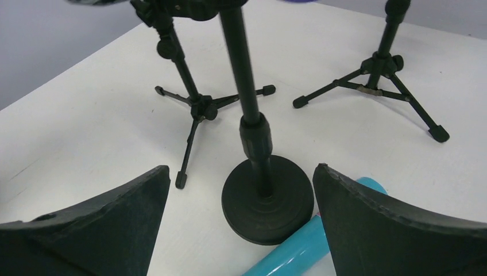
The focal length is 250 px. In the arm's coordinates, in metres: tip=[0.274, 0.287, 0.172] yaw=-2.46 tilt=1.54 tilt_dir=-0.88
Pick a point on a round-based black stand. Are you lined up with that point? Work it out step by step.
Round-based black stand: pixel (264, 218)
Spot straight below the gripper: (267, 240)
Error right in the image ≈ -0.002 m
Error up in the image ≈ 0.022 m
Image right, in the arm's axes = (cos(yaw), sin(yaw)) = (cos(-2.46), sin(-2.46)) = (-0.777, -0.630)
Image up, in the arm's axes = (-sin(yaw), cos(yaw)) = (0.630, -0.777)
Move = error right × image right + error up × image up = -0.002 × (-0.777, -0.630) + 0.022 × (0.630, -0.777) = (0.015, -0.016) m
Target = tip + move = (0.274, 0.287) + (0.015, -0.016) = (0.289, 0.271) m
Distance to move = √(0.015² + (-0.016)²) = 0.022 m
Lined up (within 0.02 m)? 0.022 ≥ 0.02, so no
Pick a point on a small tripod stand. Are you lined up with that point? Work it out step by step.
Small tripod stand: pixel (205, 106)
Spot straight below the gripper: (267, 240)
Error right in the image ≈ -0.079 m
Error up in the image ≈ 0.187 m
Image right, in the arm's axes = (cos(yaw), sin(yaw)) = (cos(-2.46), sin(-2.46)) = (-0.777, -0.630)
Image up, in the arm's axes = (-sin(yaw), cos(yaw)) = (0.630, -0.777)
Move = error right × image right + error up × image up = -0.079 × (-0.777, -0.630) + 0.187 × (0.630, -0.777) = (0.179, -0.096) m
Target = tip + move = (0.274, 0.287) + (0.179, -0.096) = (0.453, 0.191) m
Distance to move = √(0.179² + (-0.096)²) = 0.203 m
Lined up (within 0.02 m)? 0.203 ≥ 0.02, so no
